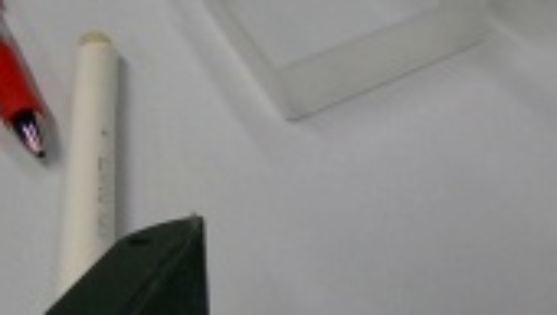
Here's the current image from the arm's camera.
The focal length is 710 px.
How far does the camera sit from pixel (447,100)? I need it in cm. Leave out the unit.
20.1

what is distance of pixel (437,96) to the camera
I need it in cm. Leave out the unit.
20.2

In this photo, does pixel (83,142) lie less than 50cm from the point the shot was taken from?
Yes.

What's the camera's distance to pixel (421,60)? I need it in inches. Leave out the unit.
8.3

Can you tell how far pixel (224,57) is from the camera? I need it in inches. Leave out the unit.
9.1

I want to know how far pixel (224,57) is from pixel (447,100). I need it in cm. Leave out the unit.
7.3

